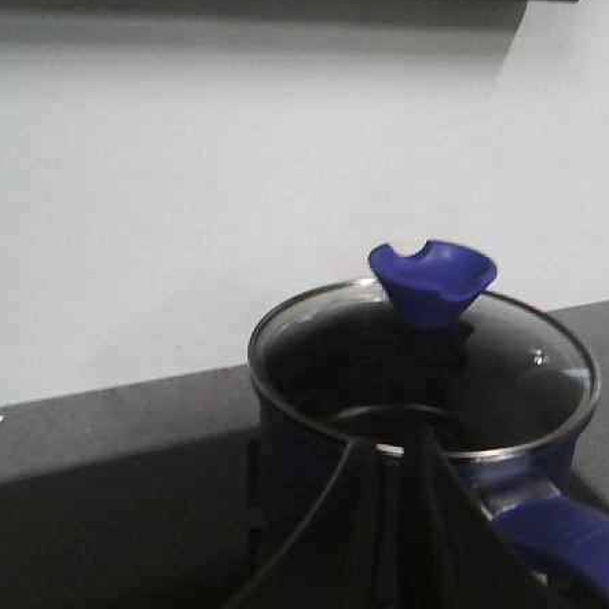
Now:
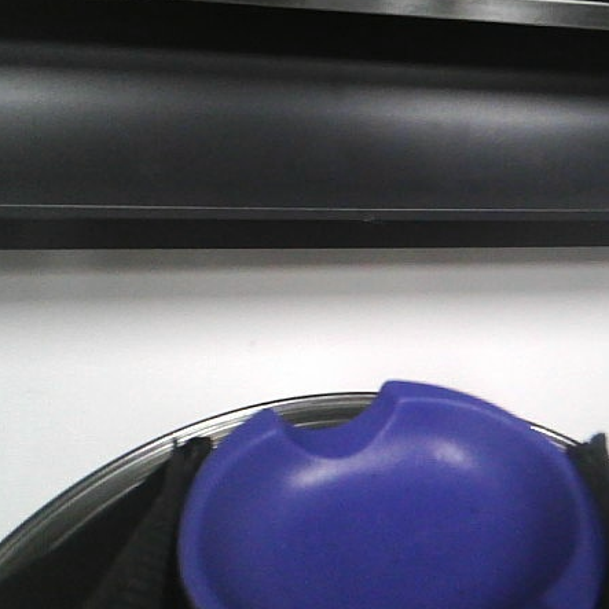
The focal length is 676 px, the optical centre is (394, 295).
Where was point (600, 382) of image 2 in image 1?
[388, 140]
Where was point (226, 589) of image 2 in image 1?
on the gripper
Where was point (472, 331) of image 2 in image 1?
[270, 87]
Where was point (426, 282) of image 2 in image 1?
[222, 34]
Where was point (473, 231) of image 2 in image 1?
out of view
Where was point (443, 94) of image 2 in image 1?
out of view
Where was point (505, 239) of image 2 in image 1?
out of view
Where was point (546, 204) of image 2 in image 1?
out of view
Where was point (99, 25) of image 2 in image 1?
out of view
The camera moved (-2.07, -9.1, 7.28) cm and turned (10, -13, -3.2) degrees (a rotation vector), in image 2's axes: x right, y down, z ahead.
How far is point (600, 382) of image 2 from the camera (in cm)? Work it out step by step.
Same point in image 1: (388, 140)
Lens distortion: small
Without the rotation = (388, 140) rotated by (-10, 13, 3.2) degrees = (548, 263)
Parallax in y = 263 − 382 = -119 px
Pixels from centre = 263 − 295 = -32 px
Depth = (focal length × move down − pixels from centre × move ahead) / parallax = (676 × (-9.1) − (-32) × 7.28) / (-119) = (-6151.6 − (-232.96)) / (-119) = -5918.64 / (-119) = 49.7 cm
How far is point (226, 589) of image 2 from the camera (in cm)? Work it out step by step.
Same point in image 1: it moves with the camera, so can't triangulate
Depth by eye ≈ 8.5 cm
